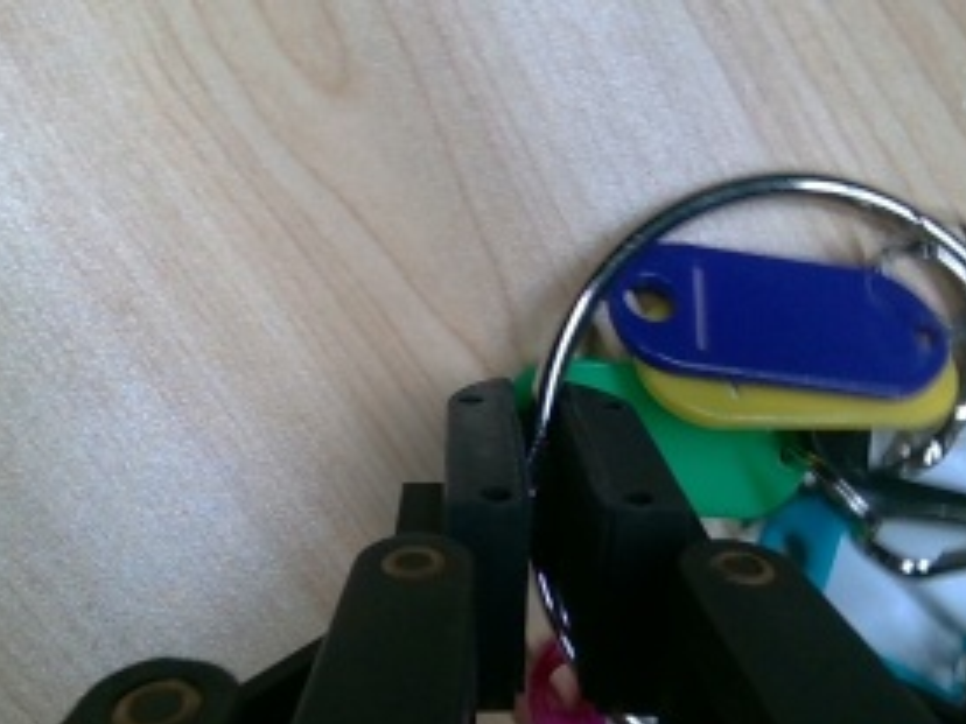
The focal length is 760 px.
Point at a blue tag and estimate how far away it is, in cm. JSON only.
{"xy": [733, 316], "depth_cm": 10.4}
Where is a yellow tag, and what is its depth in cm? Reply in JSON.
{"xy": [715, 403], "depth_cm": 10.3}
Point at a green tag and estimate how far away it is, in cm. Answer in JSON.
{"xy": [736, 480], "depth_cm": 11.4}
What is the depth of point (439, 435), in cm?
11.0
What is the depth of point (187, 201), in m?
0.101
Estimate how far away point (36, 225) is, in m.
0.099
